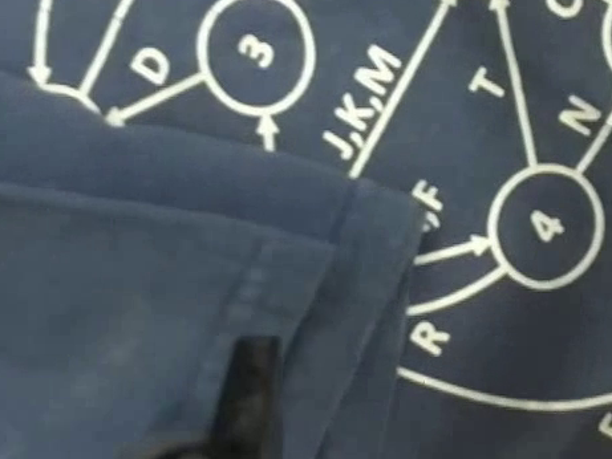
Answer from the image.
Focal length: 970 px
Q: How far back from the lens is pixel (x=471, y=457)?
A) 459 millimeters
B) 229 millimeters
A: B
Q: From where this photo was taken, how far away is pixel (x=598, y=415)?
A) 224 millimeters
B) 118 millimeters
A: A
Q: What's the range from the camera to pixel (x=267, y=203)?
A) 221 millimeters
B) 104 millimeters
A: A
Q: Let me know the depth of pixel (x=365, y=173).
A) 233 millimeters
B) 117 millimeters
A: A
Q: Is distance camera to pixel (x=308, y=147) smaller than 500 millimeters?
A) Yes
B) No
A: A
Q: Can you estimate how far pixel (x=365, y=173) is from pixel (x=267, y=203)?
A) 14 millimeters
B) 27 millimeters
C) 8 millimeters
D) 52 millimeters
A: B
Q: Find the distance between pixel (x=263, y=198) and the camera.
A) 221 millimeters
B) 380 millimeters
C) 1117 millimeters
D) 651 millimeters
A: A
